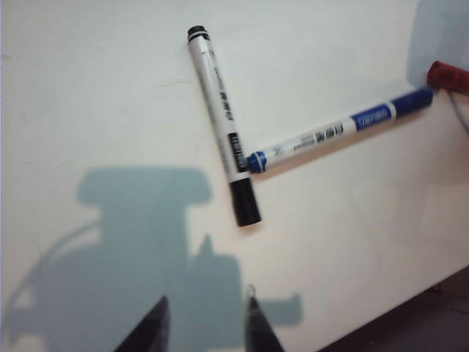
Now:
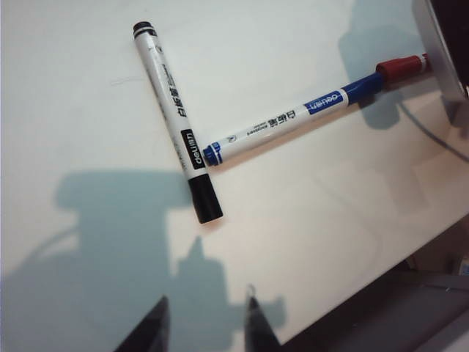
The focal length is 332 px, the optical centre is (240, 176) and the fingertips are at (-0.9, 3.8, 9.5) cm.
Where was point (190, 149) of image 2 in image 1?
[235, 152]
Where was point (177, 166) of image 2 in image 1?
[220, 168]
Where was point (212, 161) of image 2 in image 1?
[256, 169]
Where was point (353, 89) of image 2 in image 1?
[402, 105]
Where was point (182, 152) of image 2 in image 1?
[226, 155]
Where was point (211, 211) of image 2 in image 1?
[250, 216]
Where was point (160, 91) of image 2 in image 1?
[209, 94]
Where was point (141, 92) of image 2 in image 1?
[190, 94]
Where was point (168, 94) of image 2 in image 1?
[217, 97]
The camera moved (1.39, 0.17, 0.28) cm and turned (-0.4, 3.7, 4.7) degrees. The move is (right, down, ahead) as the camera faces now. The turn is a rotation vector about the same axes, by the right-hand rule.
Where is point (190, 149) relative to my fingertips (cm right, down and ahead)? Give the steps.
In image 1: (235, 152)
Lens distortion: small
With the camera's turn undone = (235, 152) rotated by (0.4, -3.7, -4.7) degrees = (211, 151)
Shift in x = 211 - 190 = 21 px
Pixels from centre = 211 - 240 = -29 px
Depth = (focal length * move right - pixels from centre * move ahead) / shift = (332 * 1.39 - (-29) * 0.28) / 21 = (461.48 - (-8.12)) / 21 = 469.6 / 21 = 22.4 cm
Right of the camera = (x - centre x) * depth / focal length = (190 - 240) * 22.4 / 332 = -3.4 cm
Down from the camera = (y - centre y) * depth / focal length = (149 - 176) * 22.4 / 332 = -1.8 cm
From the fingertips = (right, down, depth) - fingertips = (-3.4, -1.8, 22.4) - (-0.9, 3.8, 9.5) = (-2.5, -5.6, 12.9) cm
If I closed now, would that point be between the fingertips? no
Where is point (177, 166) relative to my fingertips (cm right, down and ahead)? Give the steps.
In image 1: (220, 168)
Lens distortion: small
With the camera's turn undone = (220, 168) rotated by (0.4, -3.7, -4.7) degrees = (198, 168)
Shift in x = 198 - 177 = 21 px
Pixels from centre = 198 - 240 = -42 px
Depth = (focal length * move right - pixels from centre * move ahead) / shift = (332 * 1.39 - (-42) * 0.28) / 21 = (461.48 - (-11.76)) / 21 = 473.24 / 21 = 22.5 cm
Right of the camera = (x - centre x) * depth / focal length = (177 - 240) * 22.5 / 332 = -4.3 cm
Down from the camera = (y - centre y) * depth / focal length = (166 - 176) * 22.5 / 332 = -0.7 cm
From the fingertips = (right, down, depth) - fingertips = (-4.3, -0.7, 22.5) - (-0.9, 3.8, 9.5) = (-3.4, -4.5, 13.0) cm
If I closed now, would that point be between the fingertips? no
